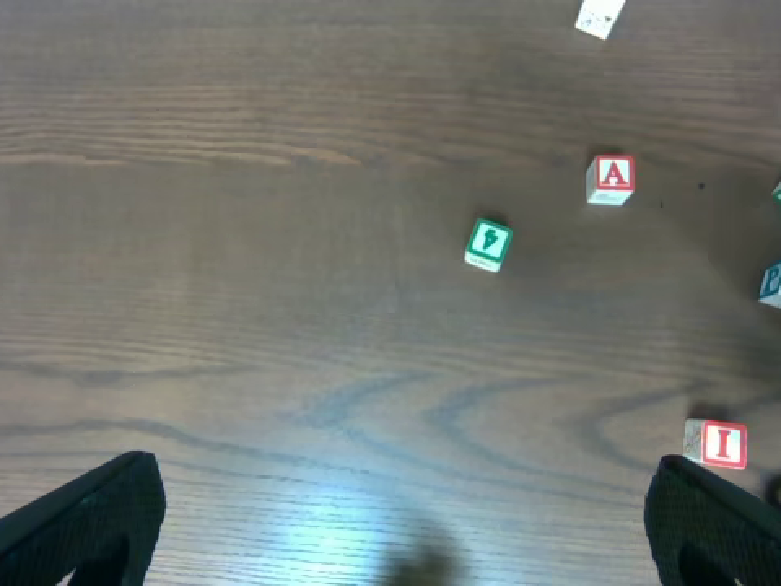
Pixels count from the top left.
Measured left/right from the fingertips, the red-edged block seen at (x=715, y=438) sits 0.224 m to the right.
In the gripper's forward direction, the gap from the tips to the red-edged block seen at (x=715, y=438) measures 0.218 m.
